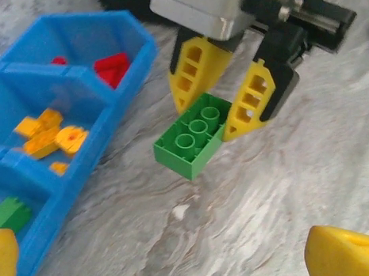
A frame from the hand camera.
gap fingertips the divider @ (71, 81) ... 40cm.
